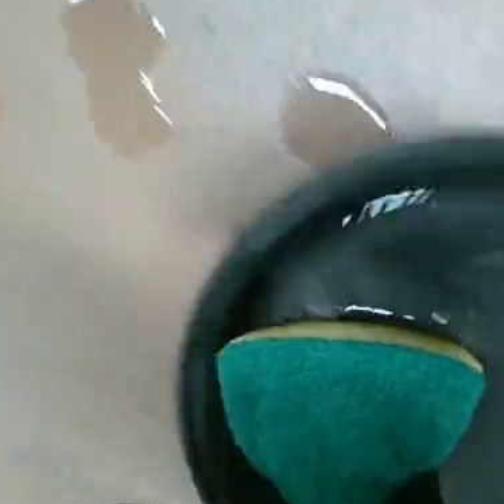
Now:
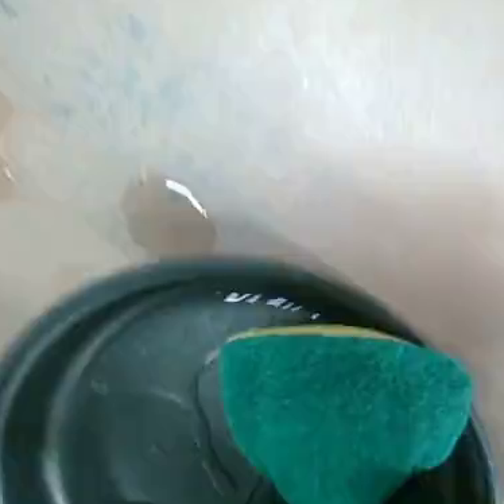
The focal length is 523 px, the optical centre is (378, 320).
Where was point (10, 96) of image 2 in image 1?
[153, 25]
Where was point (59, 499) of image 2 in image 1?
hidden
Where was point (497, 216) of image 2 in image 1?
out of view
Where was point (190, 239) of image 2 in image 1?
[361, 144]
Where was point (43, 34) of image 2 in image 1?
out of view
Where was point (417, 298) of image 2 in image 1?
out of view
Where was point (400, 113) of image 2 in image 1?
out of view
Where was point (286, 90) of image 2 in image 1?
out of view
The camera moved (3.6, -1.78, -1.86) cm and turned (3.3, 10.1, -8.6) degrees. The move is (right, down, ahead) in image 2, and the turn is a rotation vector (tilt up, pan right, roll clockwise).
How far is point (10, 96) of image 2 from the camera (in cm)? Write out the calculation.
Match in image 1: (153, 25)
Lens distortion: too large to triangulate
Depth ≈ 15.8 cm
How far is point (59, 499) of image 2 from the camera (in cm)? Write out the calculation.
Match in image 1: hidden, so can't triangulate
Depth ≈ 18.3 cm
